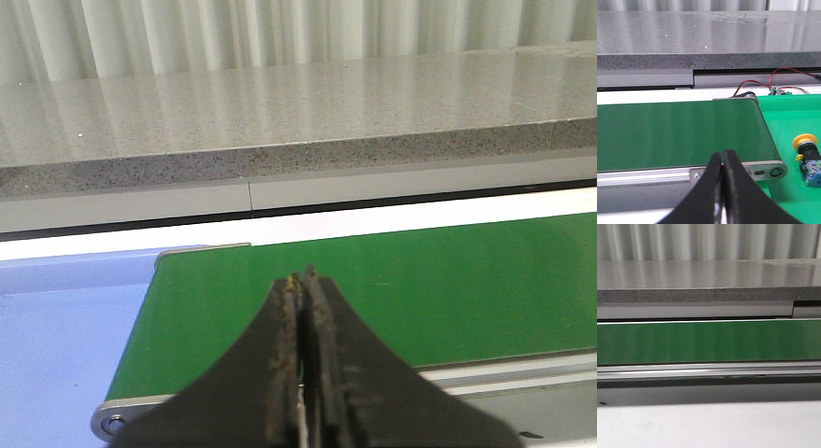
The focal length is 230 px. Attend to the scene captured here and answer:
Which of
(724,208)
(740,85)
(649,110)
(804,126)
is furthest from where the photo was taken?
(740,85)

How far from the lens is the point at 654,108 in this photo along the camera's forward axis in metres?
0.370

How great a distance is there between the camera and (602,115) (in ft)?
1.180

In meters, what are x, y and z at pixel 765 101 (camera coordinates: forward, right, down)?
(0.454, 0.113, -0.021)

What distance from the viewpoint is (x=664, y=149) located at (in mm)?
294

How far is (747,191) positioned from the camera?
0.077 m

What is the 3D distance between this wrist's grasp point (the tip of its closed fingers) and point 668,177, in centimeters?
16.9

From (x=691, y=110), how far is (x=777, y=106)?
0.631ft

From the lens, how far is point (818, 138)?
1.265 feet

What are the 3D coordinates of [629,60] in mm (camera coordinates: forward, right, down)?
(513, -173, -113)

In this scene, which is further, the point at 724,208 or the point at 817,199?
the point at 817,199

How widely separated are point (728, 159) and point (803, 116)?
386mm

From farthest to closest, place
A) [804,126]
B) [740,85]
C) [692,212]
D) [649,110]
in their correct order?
[740,85]
[804,126]
[649,110]
[692,212]

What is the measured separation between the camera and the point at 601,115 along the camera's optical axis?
0.362 meters

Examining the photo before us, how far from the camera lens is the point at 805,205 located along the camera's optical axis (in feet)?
0.922

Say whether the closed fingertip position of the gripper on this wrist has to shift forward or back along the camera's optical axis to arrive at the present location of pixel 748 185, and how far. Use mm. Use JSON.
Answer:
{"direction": "back", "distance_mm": 37}

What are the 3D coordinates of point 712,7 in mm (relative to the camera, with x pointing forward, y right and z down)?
(1035, 16, -476)

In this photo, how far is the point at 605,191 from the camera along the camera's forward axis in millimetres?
289

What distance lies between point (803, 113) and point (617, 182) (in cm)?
35.3

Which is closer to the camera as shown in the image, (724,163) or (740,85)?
(724,163)

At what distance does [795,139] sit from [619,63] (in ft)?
1.306

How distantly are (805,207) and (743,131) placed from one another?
119 mm

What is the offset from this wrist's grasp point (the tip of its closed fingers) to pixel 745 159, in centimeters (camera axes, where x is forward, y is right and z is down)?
(15.1, 3.4, 2.7)

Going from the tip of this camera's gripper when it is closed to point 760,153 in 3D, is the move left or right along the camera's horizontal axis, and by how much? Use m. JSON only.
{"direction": "right", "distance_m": 0.054}

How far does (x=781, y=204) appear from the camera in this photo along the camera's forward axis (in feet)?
0.935

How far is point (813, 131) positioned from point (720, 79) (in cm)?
24.6

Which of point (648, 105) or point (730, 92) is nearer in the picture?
point (648, 105)
